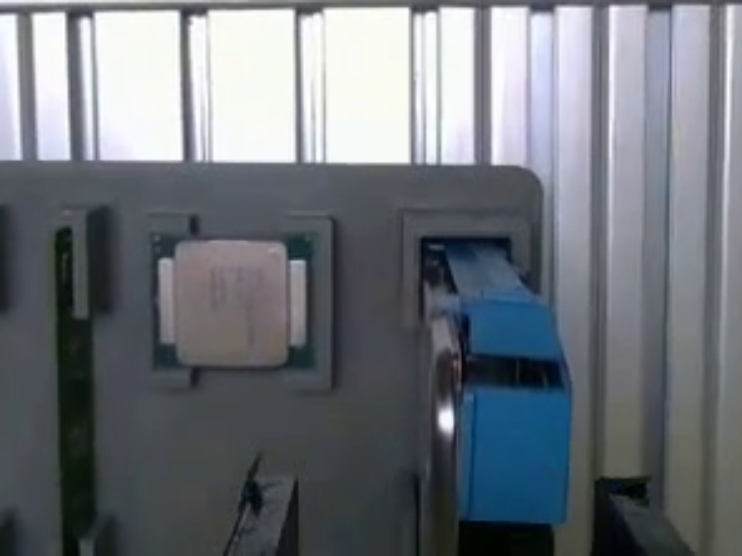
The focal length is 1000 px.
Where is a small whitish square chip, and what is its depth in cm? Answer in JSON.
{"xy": [231, 286], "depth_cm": 32.4}
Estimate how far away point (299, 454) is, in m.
0.341
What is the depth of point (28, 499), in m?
0.344
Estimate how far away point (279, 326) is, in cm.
32.5
